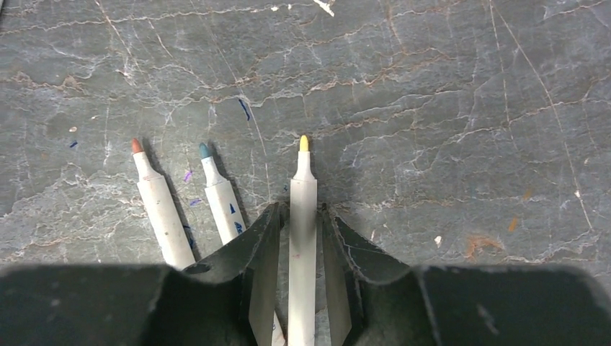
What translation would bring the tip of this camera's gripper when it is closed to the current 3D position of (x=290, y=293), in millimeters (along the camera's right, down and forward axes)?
(-5, 41, 1)

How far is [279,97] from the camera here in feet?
0.492

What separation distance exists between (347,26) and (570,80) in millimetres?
111

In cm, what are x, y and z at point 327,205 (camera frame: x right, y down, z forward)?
(1.1, 1.4, 14.2)

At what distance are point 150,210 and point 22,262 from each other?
77mm

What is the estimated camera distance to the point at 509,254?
15.5cm

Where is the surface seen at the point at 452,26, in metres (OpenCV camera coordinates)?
(0.071, -0.070, 0.147)

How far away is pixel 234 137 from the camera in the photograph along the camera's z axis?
151 millimetres

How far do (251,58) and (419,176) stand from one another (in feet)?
0.326

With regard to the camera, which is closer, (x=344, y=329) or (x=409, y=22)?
(x=344, y=329)

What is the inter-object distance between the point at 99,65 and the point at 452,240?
193 millimetres

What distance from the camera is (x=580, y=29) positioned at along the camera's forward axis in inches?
5.80

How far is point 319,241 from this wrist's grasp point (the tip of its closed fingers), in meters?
0.019

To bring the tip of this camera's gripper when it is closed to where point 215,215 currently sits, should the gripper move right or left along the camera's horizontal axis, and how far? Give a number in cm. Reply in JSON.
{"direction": "left", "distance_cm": 4.0}

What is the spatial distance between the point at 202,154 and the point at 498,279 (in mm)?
135

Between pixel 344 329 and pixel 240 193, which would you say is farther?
pixel 240 193

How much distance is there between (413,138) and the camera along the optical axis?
0.151 m

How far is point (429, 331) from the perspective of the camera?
3.0cm

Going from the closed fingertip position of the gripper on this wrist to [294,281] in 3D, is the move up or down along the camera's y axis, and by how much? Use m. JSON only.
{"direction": "down", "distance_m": 0.034}

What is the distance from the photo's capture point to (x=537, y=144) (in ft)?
0.497

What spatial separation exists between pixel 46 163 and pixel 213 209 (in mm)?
88

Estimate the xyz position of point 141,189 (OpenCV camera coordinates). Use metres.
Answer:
(-0.076, 0.007, 0.144)

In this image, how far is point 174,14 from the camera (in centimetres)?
14.7

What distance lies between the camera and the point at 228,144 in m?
0.152
